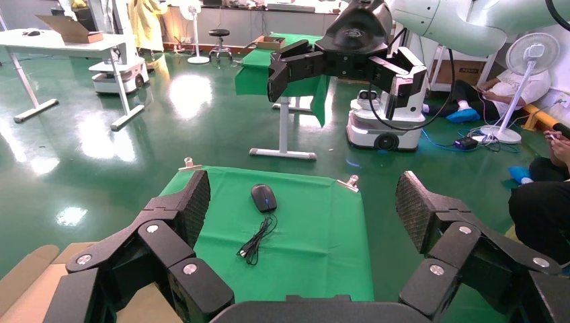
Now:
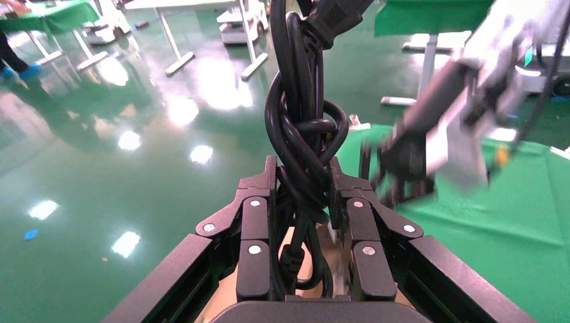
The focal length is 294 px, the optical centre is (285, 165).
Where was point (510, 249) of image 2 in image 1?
[290, 262]
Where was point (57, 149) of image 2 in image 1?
out of view
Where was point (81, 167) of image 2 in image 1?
out of view
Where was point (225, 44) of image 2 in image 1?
[98, 93]
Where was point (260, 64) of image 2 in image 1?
[134, 115]
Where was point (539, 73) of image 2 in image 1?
[366, 131]
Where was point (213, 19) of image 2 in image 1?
[86, 67]
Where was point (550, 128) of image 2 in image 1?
[377, 173]
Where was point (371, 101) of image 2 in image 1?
[241, 152]
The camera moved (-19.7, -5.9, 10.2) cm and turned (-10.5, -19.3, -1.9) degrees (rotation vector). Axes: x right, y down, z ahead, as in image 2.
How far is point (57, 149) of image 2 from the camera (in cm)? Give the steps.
In image 1: out of view, so can't triangulate
Estimated depth ≈ 248.2 cm
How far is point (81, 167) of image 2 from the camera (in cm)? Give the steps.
In image 1: out of view, so can't triangulate
Estimated depth ≈ 224.7 cm
